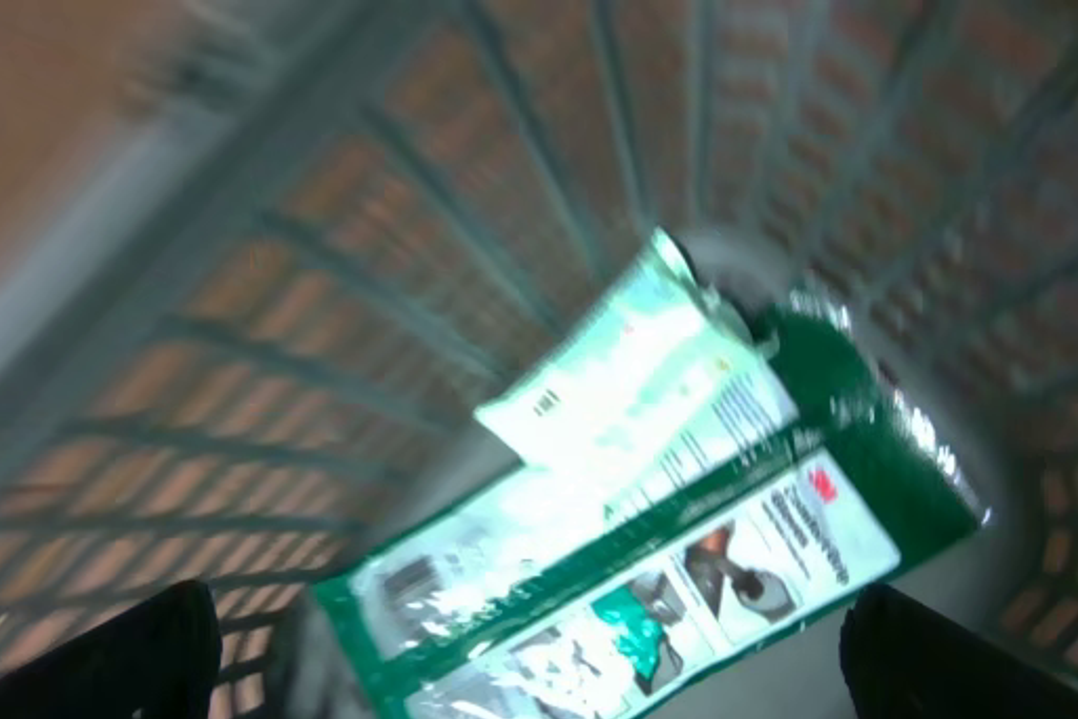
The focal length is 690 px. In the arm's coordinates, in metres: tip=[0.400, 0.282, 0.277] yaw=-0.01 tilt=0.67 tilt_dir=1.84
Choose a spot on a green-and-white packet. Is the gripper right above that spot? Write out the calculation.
Green-and-white packet: at (641, 499)
Spot straight below the gripper: (624, 539)
Offset right in the picture ≈ 0.008 m
Offset up in the picture ≈ 0.019 m
Picture right, in the arm's axes = (cos(yaw), sin(yaw)) = (cos(-0.01), sin(-0.01)) = (1.000, -0.010)
Picture up, in the arm's axes = (-sin(yaw), cos(yaw)) = (0.010, 1.000)
Move = offset right × picture right + offset up × picture up = 0.008 × (1.000, -0.010) + 0.019 × (0.010, 1.000) = (0.008, 0.019) m
Goal = tip + move = (0.400, 0.282) + (0.008, 0.019) = (0.408, 0.301) m
Length of the move = √(0.008² + 0.019²) = 0.021 m
Lined up (within 0.02 m)? 0.021 ≥ 0.02, so no
